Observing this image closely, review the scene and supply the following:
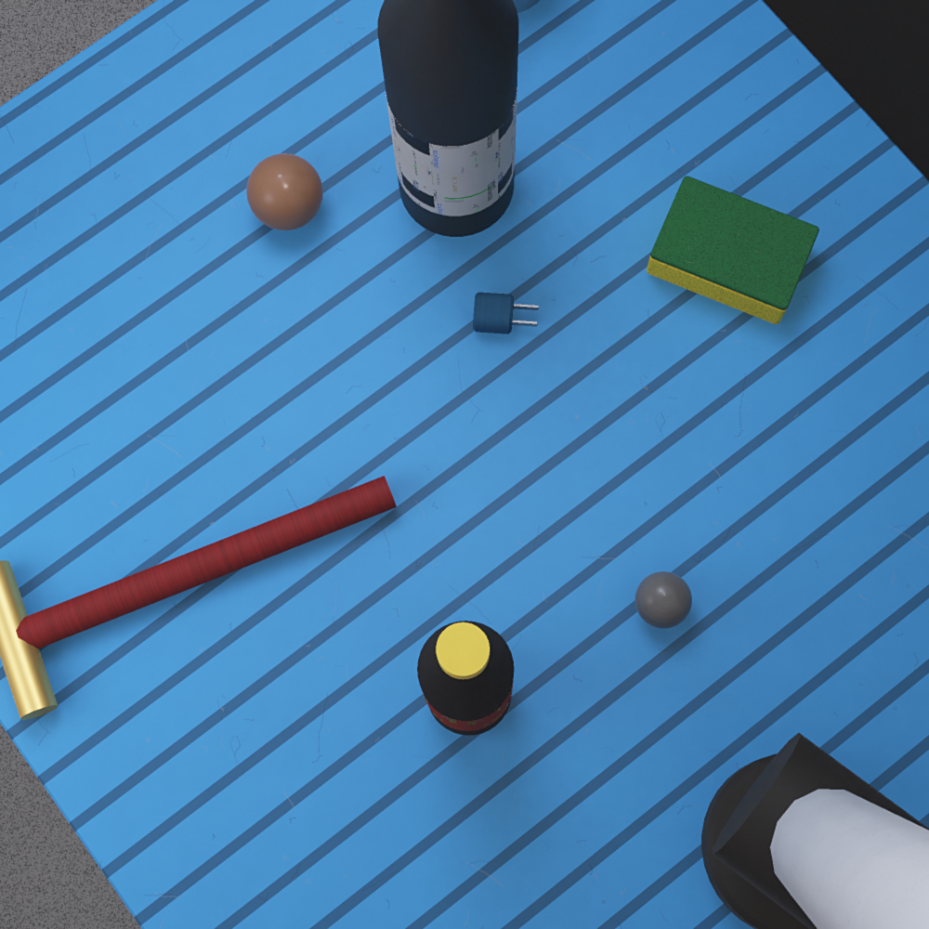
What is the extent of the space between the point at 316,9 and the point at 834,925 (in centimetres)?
85.0

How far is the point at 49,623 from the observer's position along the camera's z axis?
1.098 metres

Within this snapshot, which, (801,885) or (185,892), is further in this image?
(185,892)

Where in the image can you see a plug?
[497, 313]

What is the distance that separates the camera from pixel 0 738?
192.8cm

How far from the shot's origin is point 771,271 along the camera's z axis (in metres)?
1.139

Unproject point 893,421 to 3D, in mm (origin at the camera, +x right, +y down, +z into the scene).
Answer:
(313, -32, 1149)

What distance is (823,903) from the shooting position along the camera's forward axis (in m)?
0.684

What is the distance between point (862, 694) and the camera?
110.1 cm

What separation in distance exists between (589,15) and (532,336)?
0.883 feet

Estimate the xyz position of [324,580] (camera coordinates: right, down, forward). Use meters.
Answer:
(-0.100, 0.083, 1.128)

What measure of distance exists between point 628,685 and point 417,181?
38.5cm

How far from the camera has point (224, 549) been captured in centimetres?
110.9

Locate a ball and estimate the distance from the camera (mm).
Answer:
(663, 599), 1080 mm

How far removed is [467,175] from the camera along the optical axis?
42.76 inches

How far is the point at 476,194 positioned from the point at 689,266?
164mm

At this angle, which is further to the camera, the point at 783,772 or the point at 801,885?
the point at 783,772

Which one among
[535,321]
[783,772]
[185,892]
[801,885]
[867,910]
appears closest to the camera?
[867,910]

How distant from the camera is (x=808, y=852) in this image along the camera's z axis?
76.8 centimetres
